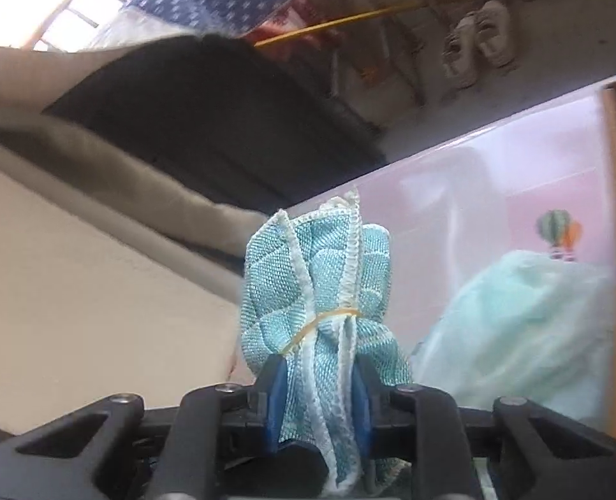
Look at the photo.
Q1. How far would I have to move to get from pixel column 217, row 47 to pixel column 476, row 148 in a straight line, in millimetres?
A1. It comes to 562 millimetres.

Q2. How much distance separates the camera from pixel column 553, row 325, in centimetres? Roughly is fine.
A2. 27 centimetres, roughly.

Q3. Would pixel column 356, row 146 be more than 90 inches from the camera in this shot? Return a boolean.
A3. false

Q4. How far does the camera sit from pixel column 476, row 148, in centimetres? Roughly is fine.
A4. Its depth is about 52 centimetres.

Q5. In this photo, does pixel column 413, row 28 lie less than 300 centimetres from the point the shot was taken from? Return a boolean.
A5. true

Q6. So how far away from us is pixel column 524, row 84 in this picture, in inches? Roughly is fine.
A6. 42 inches from the camera.

